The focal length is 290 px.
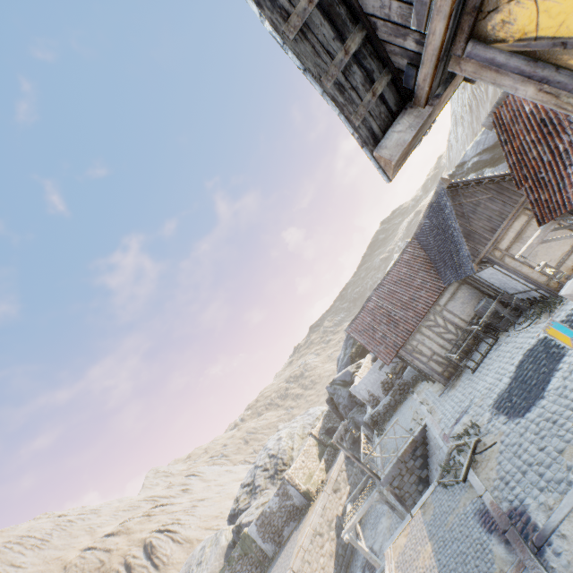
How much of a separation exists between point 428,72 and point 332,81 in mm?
814

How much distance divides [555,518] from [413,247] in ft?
49.9

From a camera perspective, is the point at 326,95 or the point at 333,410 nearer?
the point at 326,95

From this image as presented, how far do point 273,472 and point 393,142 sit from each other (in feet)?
127

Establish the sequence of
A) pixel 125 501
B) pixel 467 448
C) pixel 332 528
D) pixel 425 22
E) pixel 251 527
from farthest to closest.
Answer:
1. pixel 125 501
2. pixel 251 527
3. pixel 332 528
4. pixel 467 448
5. pixel 425 22

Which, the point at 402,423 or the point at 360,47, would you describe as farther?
the point at 402,423

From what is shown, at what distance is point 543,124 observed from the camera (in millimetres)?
6980

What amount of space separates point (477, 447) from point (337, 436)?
25.7ft

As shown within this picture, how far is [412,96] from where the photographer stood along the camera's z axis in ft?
9.37

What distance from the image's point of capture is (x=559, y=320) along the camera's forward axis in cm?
1004

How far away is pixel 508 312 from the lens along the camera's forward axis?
1250 cm

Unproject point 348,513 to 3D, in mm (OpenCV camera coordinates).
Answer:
(3587, 13083, 16516)

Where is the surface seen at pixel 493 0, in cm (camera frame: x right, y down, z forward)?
(146, -202, 202)

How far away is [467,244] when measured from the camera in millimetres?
11977

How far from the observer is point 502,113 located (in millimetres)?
8289

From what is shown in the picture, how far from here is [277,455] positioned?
1394 inches

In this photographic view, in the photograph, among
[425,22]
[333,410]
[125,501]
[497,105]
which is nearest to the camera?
[425,22]

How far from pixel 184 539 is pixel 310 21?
223 ft

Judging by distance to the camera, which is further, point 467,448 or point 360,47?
point 467,448

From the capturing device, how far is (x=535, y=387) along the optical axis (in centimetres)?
885

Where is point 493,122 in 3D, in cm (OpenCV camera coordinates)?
(633, -502, 875)

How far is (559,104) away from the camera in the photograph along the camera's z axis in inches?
93.0

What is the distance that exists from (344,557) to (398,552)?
14.6 meters
